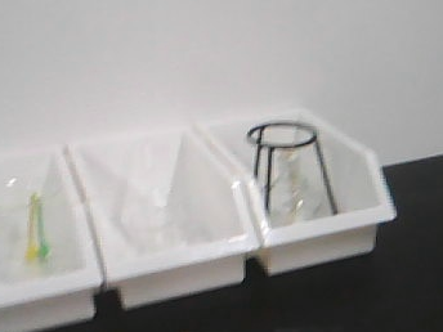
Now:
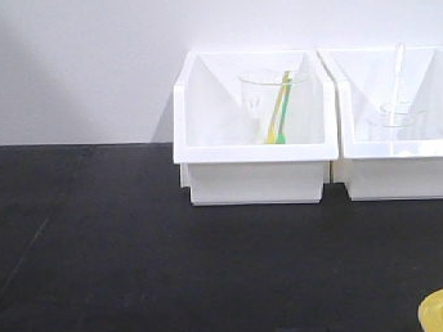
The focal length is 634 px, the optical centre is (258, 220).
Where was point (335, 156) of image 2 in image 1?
[99, 282]
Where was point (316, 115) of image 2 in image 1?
[73, 235]
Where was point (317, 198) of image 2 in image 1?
[90, 315]
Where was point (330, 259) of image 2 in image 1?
out of view
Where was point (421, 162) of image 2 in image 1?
[184, 267]
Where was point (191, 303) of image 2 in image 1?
out of view
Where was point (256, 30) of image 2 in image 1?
out of view
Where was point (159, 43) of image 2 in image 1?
out of view
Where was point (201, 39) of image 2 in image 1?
out of view
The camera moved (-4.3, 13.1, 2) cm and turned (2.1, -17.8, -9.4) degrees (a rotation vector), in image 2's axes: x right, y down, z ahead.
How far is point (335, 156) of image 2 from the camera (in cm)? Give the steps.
Match in image 1: (99, 282)
Lens distortion: small
Corrected for the turn = (99, 282) rotated by (-2.1, 17.8, 9.4) degrees = (289, 293)
Shift in y = 293 - 156 = 137 px
Pixels from centre = 293 - 220 = 73 px
Depth = (focal length * move down - pixels from centre * move ahead) / shift = (634 * 13.1 - 73 * 2) / 137 = (8305.4 - 146) / 137 = 8159.4 / 137 = 59.6 cm
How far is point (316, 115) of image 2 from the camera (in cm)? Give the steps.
Match in image 1: (73, 235)
Lens distortion: small
Corrected for the turn = (73, 235) rotated by (-2.1, 17.8, 9.4) degrees = (272, 244)
Shift in y = 244 - 115 = 129 px
Pixels from centre = 244 - 220 = 24 px
Depth = (focal length * move down - pixels from centre * move ahead) / shift = (634 * 13.1 - 24 * 2) / 129 = (8305.4 - 48) / 129 = 8257.4 / 129 = 64.0 cm
